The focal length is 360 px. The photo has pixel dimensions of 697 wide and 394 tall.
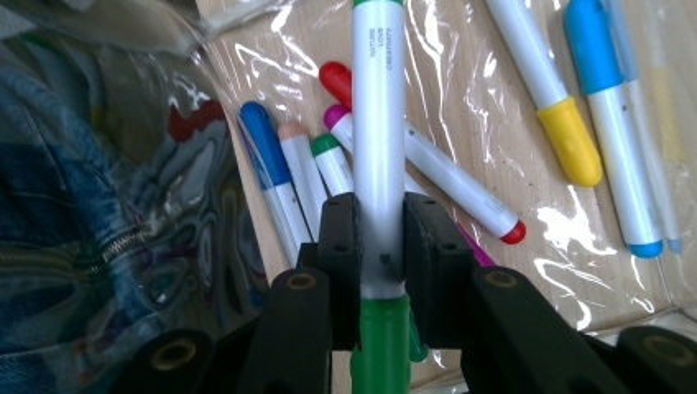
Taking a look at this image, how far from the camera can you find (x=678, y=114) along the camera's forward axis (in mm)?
183

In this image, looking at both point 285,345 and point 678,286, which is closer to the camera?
point 285,345

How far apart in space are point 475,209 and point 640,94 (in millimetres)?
105

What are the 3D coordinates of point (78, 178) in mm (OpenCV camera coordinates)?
(-184, -13, 241)

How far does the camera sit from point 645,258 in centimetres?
18.2

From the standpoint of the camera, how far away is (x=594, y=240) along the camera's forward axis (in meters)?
0.19

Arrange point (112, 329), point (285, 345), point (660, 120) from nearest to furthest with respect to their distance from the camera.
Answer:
point (285, 345) → point (660, 120) → point (112, 329)

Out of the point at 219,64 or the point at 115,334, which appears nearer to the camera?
the point at 219,64

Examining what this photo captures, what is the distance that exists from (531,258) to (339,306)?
6.27 inches

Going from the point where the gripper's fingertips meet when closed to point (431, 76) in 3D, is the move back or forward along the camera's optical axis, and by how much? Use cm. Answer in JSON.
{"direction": "forward", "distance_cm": 7.7}

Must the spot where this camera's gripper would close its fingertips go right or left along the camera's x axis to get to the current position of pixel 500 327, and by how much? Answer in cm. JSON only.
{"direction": "right", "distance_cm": 1.7}

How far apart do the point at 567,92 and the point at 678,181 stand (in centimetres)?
7.7

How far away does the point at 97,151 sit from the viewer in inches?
9.92

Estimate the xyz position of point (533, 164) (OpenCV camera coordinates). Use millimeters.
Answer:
(99, -17, 190)

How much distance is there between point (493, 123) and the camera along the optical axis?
0.19 metres

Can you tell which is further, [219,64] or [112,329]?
[112,329]

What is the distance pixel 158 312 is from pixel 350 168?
16.3 cm

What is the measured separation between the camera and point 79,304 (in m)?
0.22

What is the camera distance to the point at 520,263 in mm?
198

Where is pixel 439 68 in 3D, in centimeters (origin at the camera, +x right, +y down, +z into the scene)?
(4.8, -6.8, 18.8)

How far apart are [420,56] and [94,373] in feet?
0.86

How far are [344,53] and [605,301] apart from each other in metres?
0.20

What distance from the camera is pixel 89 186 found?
0.791ft

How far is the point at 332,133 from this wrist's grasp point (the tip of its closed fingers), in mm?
87

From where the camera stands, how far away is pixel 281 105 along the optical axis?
19.8cm

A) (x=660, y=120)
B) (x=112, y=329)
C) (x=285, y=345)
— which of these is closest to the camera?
(x=285, y=345)

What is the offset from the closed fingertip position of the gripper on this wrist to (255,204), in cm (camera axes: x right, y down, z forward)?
(-6.2, -0.2, 9.3)
